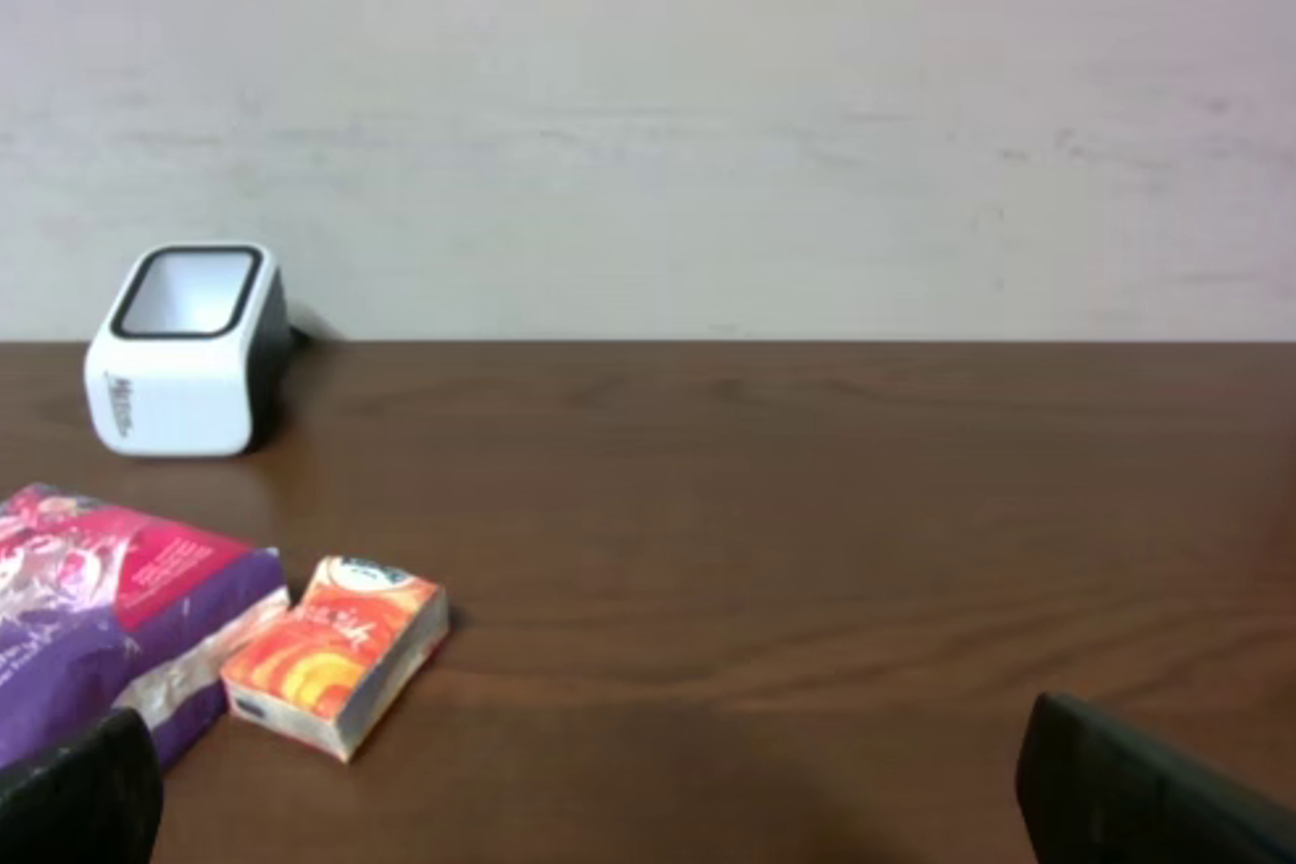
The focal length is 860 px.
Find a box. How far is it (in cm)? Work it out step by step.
Location: (314, 675)
Opposite edges: (274, 728), (397, 570)
Size in pixels = √((397 − 274)² + (728 − 570)²) = 200 px
Actual size ≈ 7.0 cm
Depth = focal length × actual size ÷ size in pixels = 860 × 7.0 ÷ 200 = 30.1 cm
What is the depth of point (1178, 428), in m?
0.488
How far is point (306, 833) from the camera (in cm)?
26.9
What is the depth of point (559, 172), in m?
0.542
